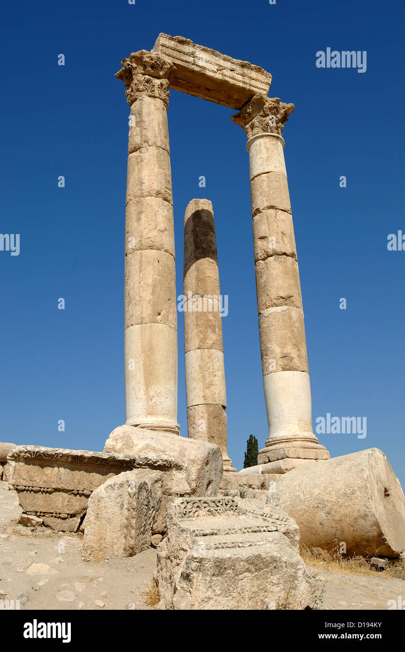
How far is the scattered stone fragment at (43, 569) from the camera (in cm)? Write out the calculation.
Edges: (25, 571), (58, 571)
True size ≈ 30.3 cm
Size in pixels = 58 - 25 = 33 px
Focal length ≈ 540 px
Depth = focal length · true size / size in pixels = 540 · 30.3 / 33 = 495.8 cm
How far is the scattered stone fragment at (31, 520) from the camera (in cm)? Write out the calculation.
Edges: (18, 518), (42, 524)
True size ≈ 29.7 cm
Size in pixels = √((42 - 18)² + (524 - 518)²) = 25 px
Depth = focal length · true size / size in pixels = 540 · 29.7 / 25 = 641.5 cm
